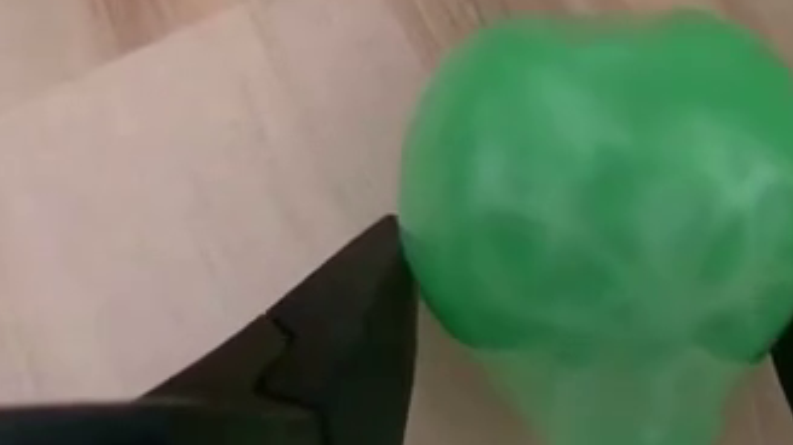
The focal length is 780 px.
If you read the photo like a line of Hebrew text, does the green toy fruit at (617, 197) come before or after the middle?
before
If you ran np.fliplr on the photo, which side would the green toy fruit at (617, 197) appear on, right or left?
left
